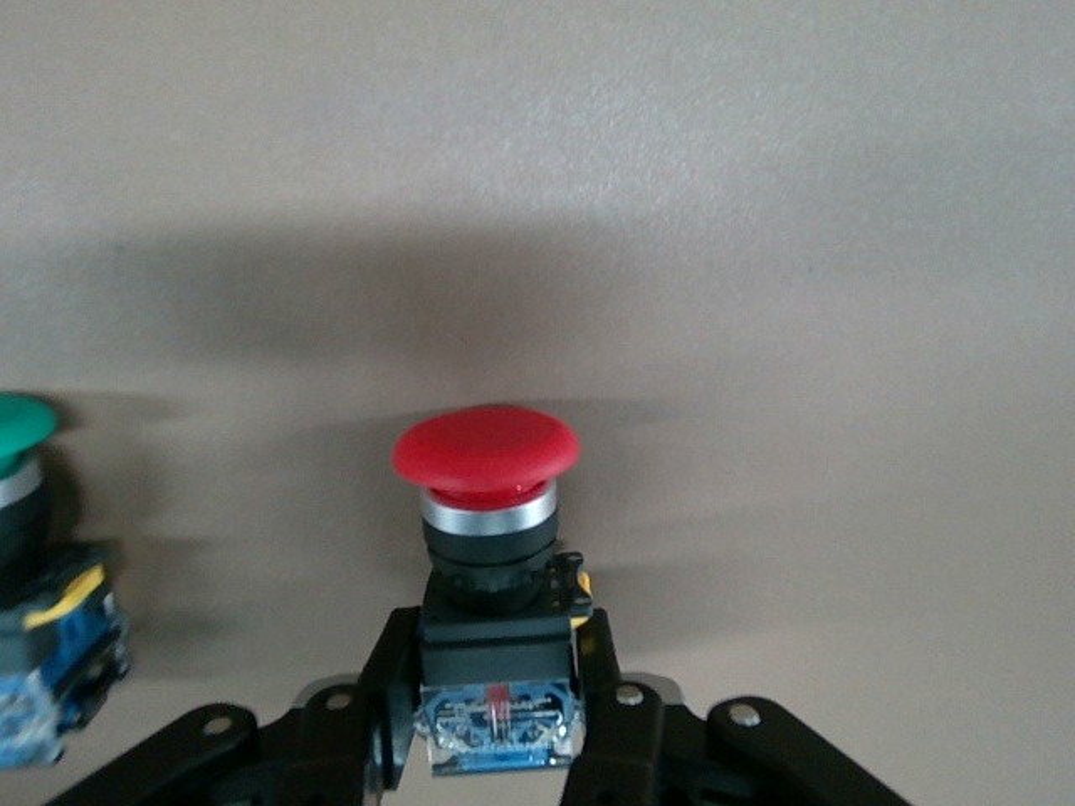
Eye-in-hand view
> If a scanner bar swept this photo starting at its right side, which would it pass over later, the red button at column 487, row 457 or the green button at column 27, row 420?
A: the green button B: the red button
A: the green button
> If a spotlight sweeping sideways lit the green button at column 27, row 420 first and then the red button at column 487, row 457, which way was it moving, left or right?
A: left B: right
B: right
